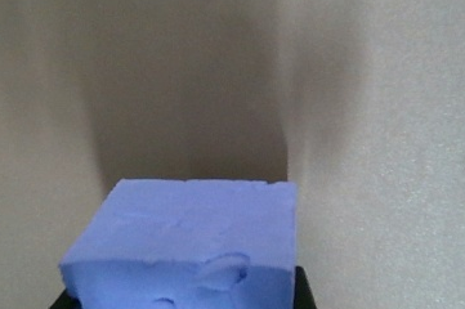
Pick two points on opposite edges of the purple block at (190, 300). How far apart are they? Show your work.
Physical size: about 5.4 cm
Edge pixels: (80, 300), (291, 300)
Apparent size = 291 - 80 = 211 px
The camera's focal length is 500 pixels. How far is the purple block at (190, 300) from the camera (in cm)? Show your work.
Distance = focal length * physical size / apparent size = 500 * 5.4 / 211 = 12.8 cm
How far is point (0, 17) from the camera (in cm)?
18.9
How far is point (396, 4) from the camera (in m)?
0.162
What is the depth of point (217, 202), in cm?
15.2
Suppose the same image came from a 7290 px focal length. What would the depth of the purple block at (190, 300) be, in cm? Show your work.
Distance = focal length * physical size / apparent size = 7290 * 5.4 / 211 = 186.6 cm
